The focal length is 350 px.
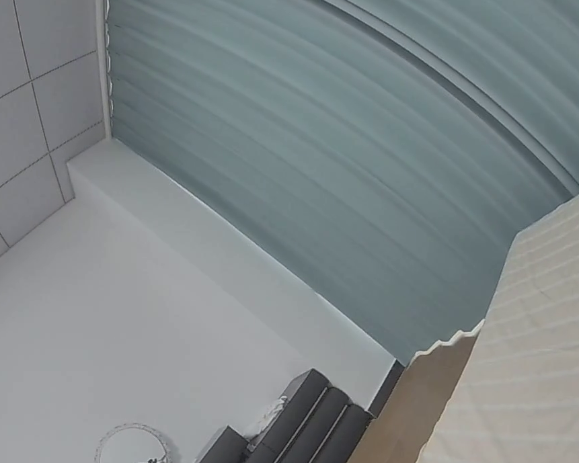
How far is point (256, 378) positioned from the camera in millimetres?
2314

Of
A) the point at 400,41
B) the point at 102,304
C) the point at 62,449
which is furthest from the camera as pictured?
the point at 102,304

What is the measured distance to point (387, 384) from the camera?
224.3 centimetres

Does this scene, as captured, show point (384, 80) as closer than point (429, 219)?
Yes

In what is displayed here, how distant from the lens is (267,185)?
2.168 m

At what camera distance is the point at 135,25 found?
191.1cm

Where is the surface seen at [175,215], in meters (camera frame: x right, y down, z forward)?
(-0.812, -0.137, 2.461)

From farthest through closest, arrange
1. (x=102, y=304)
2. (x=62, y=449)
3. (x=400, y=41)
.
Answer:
(x=102, y=304) > (x=62, y=449) > (x=400, y=41)

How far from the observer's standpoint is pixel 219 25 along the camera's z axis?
1674mm

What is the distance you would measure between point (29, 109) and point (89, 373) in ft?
5.911

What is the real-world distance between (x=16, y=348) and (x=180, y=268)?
4.375ft

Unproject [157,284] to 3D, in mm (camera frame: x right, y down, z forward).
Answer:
(-988, 372, 2489)

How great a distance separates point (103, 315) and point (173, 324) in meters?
0.518

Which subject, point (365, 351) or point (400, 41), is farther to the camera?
point (365, 351)

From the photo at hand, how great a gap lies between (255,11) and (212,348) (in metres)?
2.047

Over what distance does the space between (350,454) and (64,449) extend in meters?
1.886

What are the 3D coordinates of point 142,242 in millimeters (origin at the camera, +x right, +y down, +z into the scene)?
(-1088, 47, 2480)

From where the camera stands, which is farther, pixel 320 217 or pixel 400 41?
pixel 320 217

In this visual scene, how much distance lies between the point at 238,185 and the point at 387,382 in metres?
1.674

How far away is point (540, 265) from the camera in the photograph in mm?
993

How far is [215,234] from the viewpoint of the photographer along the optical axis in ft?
8.096

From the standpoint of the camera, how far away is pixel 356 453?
6.174ft

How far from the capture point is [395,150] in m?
1.608
